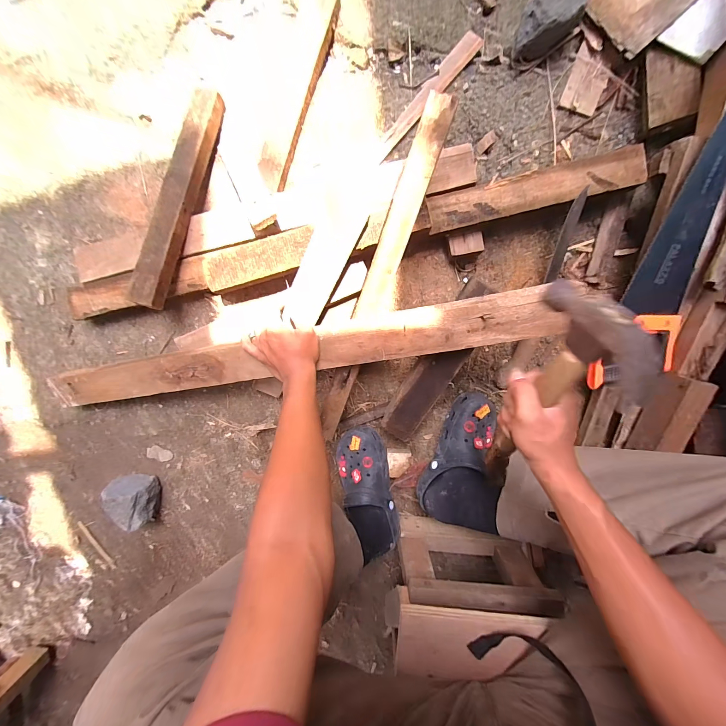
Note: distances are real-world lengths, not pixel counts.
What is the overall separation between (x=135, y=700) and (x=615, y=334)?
460mm

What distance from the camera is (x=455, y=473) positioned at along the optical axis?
1.819 ft

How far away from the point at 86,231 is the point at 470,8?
0.82 metres

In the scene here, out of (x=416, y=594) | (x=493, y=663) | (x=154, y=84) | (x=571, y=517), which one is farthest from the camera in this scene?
(x=154, y=84)

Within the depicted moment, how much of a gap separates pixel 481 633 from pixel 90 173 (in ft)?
3.31

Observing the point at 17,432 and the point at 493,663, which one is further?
the point at 17,432

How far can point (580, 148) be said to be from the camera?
21.82 inches

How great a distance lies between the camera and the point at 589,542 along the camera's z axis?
0.996ft

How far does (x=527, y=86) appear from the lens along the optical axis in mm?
547

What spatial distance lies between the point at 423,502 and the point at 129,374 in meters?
0.59

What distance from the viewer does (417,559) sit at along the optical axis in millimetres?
564

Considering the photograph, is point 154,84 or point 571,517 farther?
point 154,84

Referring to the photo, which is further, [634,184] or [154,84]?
[154,84]

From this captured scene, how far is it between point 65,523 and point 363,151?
1.04 metres

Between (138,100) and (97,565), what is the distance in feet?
3.24

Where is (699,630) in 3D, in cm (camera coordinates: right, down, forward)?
(27.6, 22.0, 25.2)

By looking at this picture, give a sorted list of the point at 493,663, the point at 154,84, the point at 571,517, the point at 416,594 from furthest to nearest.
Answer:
the point at 154,84 → the point at 416,594 → the point at 493,663 → the point at 571,517

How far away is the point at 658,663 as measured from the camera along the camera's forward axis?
259mm

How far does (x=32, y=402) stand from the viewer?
2.109 ft

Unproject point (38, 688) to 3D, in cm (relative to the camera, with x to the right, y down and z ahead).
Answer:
(-84.2, 84.6, 79.5)

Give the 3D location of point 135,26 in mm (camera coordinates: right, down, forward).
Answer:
(-412, -611, 556)

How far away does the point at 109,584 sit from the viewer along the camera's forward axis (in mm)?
719

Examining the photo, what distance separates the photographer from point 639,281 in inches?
19.24
